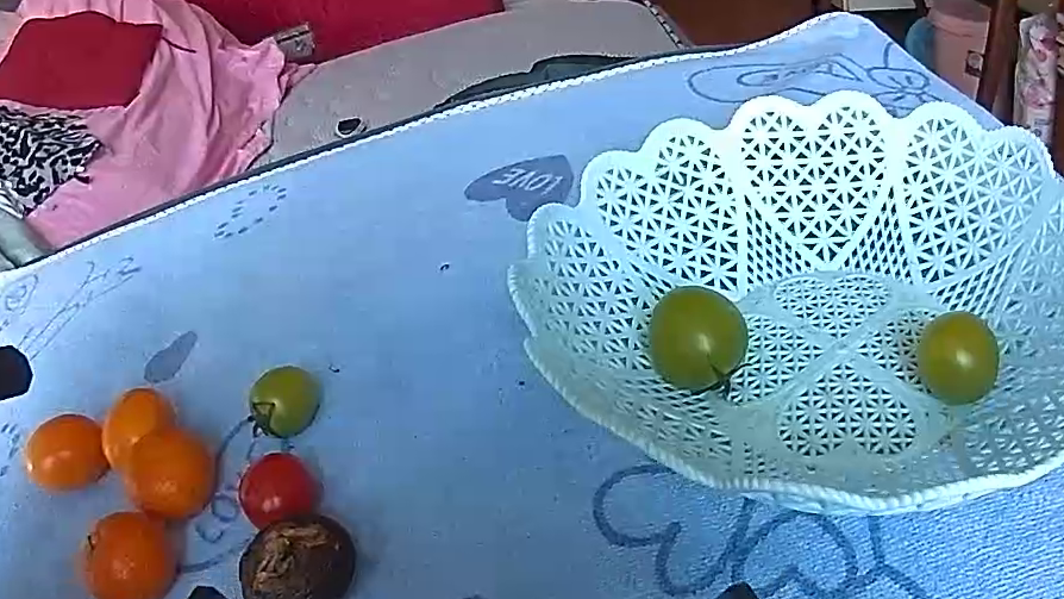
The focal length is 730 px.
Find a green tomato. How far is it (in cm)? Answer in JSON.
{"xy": [695, 338], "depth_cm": 22.9}
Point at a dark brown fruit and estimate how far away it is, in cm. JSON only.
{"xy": [298, 569], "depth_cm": 22.4}
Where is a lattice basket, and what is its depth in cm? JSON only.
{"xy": [846, 225], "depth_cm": 26.9}
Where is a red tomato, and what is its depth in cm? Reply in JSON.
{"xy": [279, 488], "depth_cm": 25.3}
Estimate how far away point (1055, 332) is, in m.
0.18
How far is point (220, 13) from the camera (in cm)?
269.4
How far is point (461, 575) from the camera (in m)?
0.23
